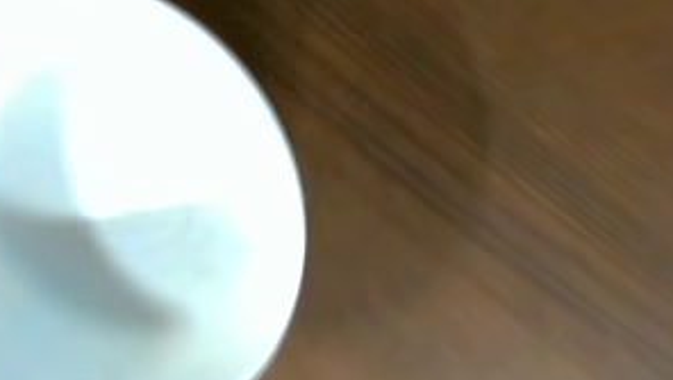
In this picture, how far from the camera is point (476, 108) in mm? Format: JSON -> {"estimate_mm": 209}
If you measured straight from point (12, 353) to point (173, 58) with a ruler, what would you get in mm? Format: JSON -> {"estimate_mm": 97}
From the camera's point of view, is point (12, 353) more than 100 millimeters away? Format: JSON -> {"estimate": true}
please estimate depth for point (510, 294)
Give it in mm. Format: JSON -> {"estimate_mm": 221}
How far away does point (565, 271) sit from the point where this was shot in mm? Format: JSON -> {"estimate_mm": 217}
